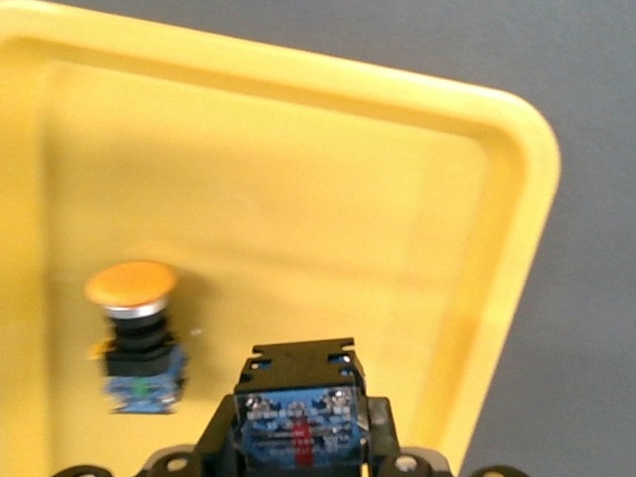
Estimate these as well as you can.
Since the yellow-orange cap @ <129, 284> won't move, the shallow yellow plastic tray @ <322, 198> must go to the left in the image to meet it.
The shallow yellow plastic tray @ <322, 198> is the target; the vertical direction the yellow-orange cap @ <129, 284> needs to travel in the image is up.
